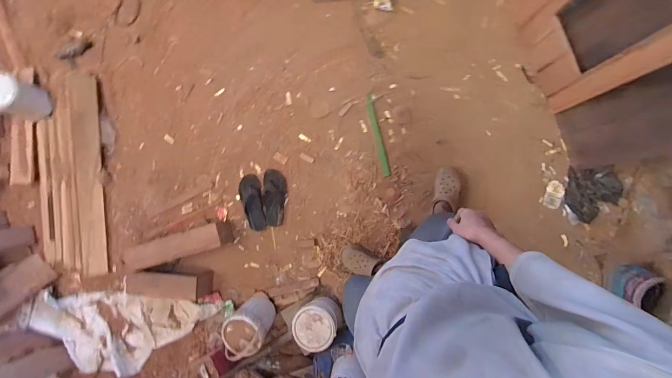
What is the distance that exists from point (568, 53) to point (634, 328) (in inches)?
56.81

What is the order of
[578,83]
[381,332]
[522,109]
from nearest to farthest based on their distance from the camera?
[381,332] < [578,83] < [522,109]

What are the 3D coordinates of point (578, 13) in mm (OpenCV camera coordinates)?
(926, -670, 1268)

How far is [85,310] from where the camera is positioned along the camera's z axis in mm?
1721

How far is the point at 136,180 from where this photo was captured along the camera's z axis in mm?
1742

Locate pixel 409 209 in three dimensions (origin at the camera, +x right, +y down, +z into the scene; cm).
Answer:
(34.5, 9.5, 155.1)

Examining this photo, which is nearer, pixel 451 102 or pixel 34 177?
pixel 451 102

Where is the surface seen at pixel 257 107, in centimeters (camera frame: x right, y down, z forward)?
(-39.3, -40.7, 166.1)

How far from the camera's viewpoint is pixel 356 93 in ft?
5.225

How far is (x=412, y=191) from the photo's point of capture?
161.6cm

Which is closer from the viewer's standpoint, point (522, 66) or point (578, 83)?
point (578, 83)

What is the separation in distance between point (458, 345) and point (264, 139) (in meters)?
1.465

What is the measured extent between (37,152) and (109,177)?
396 mm

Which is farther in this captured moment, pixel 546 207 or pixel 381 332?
pixel 546 207

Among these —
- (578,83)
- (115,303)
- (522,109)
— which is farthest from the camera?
(115,303)

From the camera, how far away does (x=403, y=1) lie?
1.547 m

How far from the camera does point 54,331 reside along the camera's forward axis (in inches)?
67.72

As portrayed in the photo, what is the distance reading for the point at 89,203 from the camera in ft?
5.701

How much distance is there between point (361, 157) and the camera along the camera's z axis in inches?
61.97

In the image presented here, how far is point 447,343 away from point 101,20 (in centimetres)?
236.5

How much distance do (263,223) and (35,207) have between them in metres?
1.326

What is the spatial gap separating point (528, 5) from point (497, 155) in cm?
62.7

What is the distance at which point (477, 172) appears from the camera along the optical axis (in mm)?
1585
